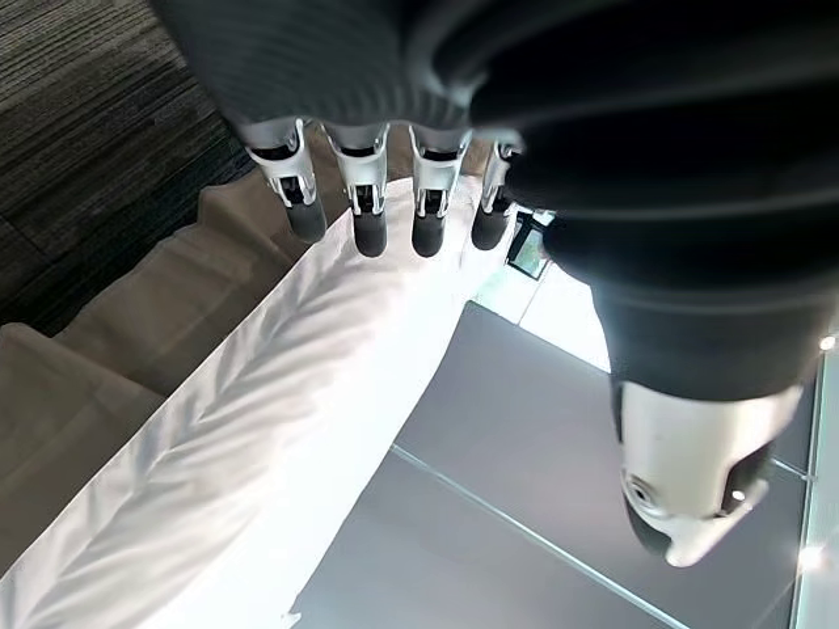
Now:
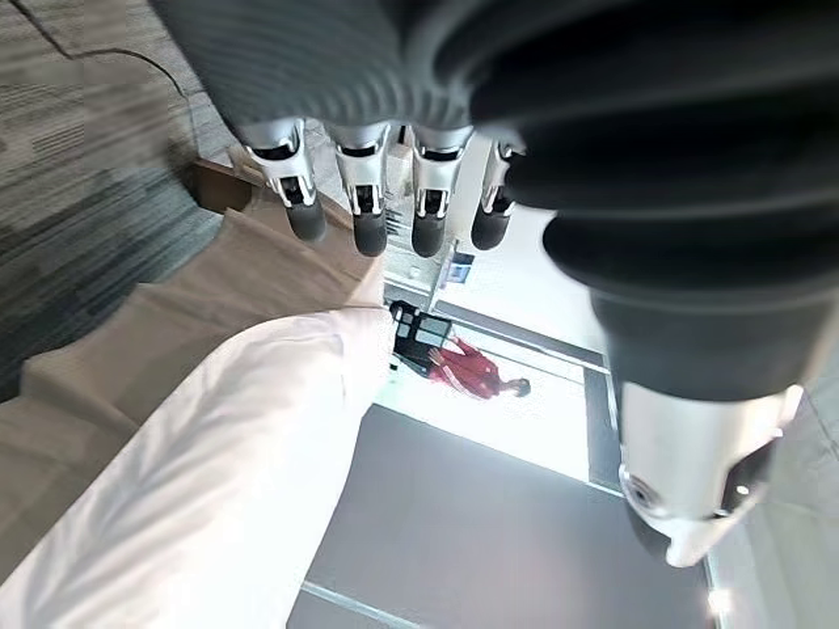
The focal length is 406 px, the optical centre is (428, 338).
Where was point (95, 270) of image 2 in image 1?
hidden
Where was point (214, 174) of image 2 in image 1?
hidden
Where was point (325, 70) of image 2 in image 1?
on the gripper
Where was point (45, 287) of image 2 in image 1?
[217, 141]
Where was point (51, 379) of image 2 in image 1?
[234, 220]
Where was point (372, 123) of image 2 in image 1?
on the gripper
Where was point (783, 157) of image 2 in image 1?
on the gripper
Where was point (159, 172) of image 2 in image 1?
hidden
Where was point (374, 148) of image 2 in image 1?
on the gripper
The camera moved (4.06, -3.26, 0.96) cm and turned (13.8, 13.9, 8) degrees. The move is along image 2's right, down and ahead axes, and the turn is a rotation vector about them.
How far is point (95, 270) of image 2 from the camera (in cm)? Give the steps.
Same point in image 1: hidden, so can't triangulate
Depth by eye ≈ 75.1 cm
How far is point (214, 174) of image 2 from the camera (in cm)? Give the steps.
Same point in image 1: hidden, so can't triangulate
Depth by eye ≈ 85.1 cm
